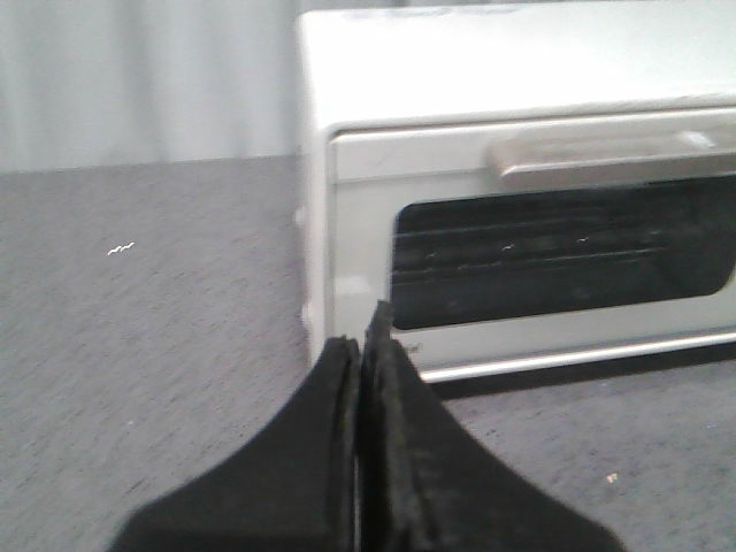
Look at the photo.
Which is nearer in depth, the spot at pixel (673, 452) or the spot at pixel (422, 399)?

The spot at pixel (422, 399).

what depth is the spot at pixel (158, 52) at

Approx. 60.5 centimetres.

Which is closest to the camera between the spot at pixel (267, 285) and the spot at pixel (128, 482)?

The spot at pixel (128, 482).

